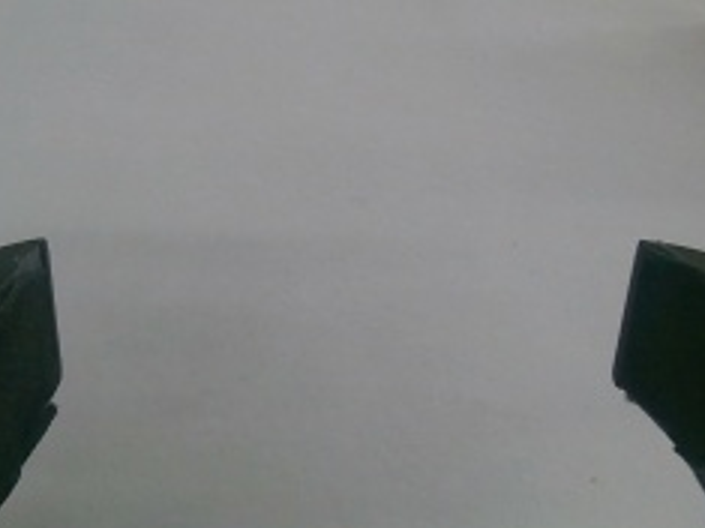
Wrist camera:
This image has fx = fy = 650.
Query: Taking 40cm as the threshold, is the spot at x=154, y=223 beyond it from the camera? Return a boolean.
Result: False
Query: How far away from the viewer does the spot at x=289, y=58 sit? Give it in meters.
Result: 0.235
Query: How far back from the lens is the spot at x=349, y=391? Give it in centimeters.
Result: 15.6
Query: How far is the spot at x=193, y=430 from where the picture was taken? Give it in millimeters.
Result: 139
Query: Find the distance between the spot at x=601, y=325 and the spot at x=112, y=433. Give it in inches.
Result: 5.3
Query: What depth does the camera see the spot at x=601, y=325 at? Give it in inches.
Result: 7.5
